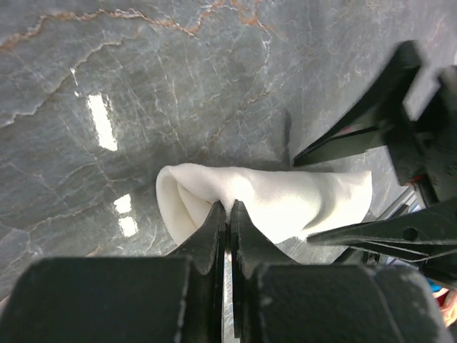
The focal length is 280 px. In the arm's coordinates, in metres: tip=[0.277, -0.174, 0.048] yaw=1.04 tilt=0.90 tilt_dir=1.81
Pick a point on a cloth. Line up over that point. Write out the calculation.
Cloth: pixel (289, 204)
Spot straight below the gripper: (207, 197)
Offset right in the picture ≈ 0.060 m
Offset up in the picture ≈ -0.018 m
Picture right, in the arm's axes = (cos(yaw), sin(yaw)) = (cos(1.04), sin(1.04)) = (0.506, 0.862)
Picture up, in the arm's axes = (-sin(yaw), cos(yaw)) = (-0.862, 0.506)
Move = offset right × picture right + offset up × picture up = 0.060 × (0.506, 0.862) + (-0.018) × (-0.862, 0.506) = (0.046, 0.043) m
Target = tip + move = (0.277, -0.174) + (0.046, 0.043) = (0.323, -0.131) m
Distance to move = √(0.046² + 0.043²) = 0.063 m
Lined up to begin with (within 0.02 m)? 0.063 ≥ 0.02, so no
